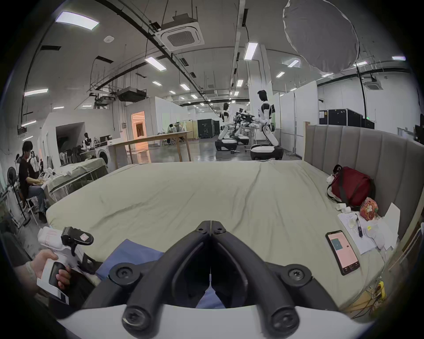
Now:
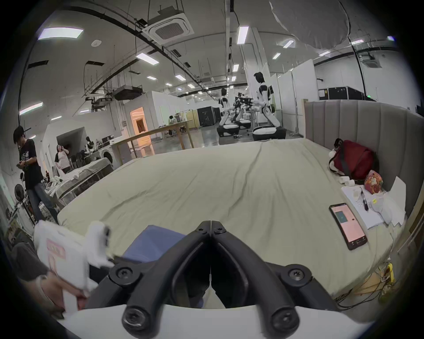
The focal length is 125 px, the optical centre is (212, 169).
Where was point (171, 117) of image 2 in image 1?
[171, 125]
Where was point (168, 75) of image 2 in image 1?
[173, 82]
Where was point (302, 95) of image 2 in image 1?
[303, 116]
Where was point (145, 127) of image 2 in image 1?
[144, 132]
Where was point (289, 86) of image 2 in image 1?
[290, 106]
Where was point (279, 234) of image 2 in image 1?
[278, 260]
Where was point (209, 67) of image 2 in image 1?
[214, 79]
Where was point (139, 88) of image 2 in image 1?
[143, 92]
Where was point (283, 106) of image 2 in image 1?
[283, 126]
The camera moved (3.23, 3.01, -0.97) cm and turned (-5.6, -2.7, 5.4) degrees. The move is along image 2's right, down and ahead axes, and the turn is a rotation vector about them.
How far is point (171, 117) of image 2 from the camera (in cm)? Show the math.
In image 1: (171, 125)
Lens distortion: too large to triangulate
Depth ≈ 655.2 cm
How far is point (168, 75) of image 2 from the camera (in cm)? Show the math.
In image 1: (173, 82)
Lens distortion: too large to triangulate
Depth ≈ 680.8 cm
